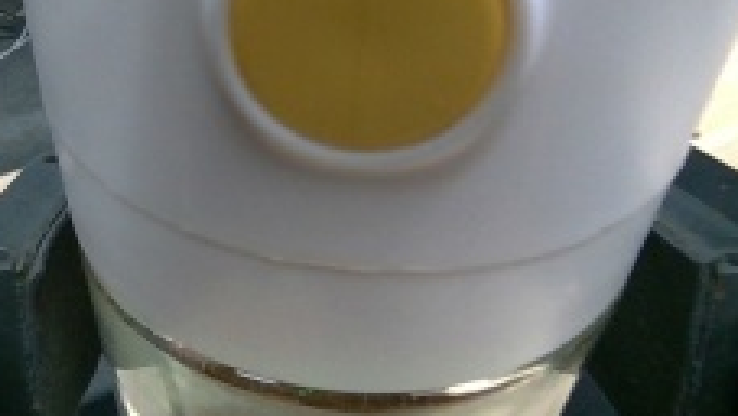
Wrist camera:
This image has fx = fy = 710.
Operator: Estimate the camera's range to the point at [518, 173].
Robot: 53 mm
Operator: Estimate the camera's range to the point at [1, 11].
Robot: 1847 mm
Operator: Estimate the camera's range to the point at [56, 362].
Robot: 76 mm
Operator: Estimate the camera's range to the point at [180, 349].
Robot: 65 mm
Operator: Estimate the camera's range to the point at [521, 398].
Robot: 72 mm
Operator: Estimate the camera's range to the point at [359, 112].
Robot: 48 mm
